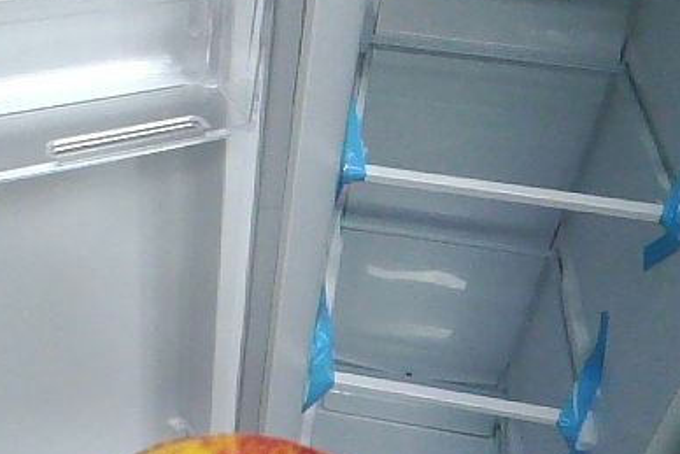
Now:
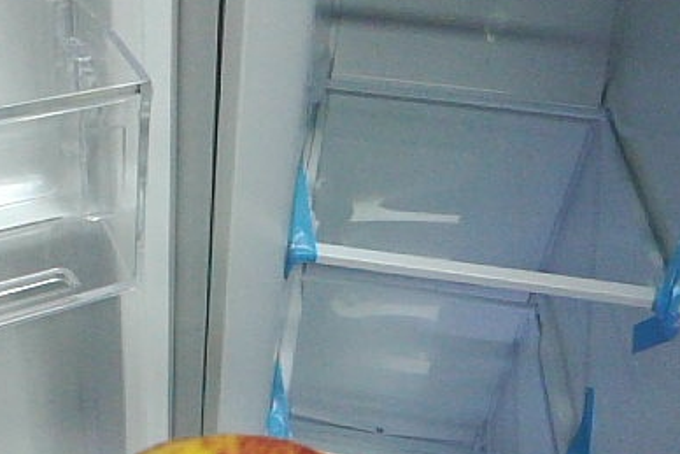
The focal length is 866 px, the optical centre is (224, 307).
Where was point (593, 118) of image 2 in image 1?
[613, 71]
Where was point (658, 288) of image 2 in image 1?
[665, 205]
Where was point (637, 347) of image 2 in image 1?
[647, 266]
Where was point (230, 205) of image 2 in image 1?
[307, 101]
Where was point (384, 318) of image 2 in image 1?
[417, 262]
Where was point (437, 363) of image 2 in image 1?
[464, 306]
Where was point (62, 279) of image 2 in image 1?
[196, 124]
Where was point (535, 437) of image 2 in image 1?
[554, 363]
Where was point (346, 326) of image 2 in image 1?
[381, 270]
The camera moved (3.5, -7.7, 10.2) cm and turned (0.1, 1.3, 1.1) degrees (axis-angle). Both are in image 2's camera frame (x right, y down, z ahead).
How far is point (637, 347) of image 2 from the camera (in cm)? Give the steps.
Same point in image 1: (647, 266)
Lens distortion: small
Corrected for the turn = (647, 266) rotated by (-0.1, -1.3, -1.1) degrees = (622, 260)
Parallax in y = 260 − 347 = -87 px
Pixels from centre = 260 − 307 = -47 px
Depth = (focal length × move down − pixels from centre × move ahead) / parallax = (866 × (-7.7) − (-47) × 10.2) / (-87) = (-6668.2 − (-479.4)) / (-87) = -6188.8 / (-87) = 71.1 cm
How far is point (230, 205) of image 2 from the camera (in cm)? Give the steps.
Same point in image 1: (307, 101)
Lens distortion: small
Corrected for the turn = (307, 101) rotated by (-0.1, -1.3, -1.1) degrees = (283, 102)
Parallax in y = 102 − 205 = -103 px
Pixels from centre = 102 − 307 = -205 px
Depth = (focal length × move down − pixels from centre × move ahead) / parallax = (866 × (-7.7) − (-205) × 10.2) / (-103) = (-6668.2 − (-2091)) / (-103) = -4577.2 / (-103) = 44.4 cm
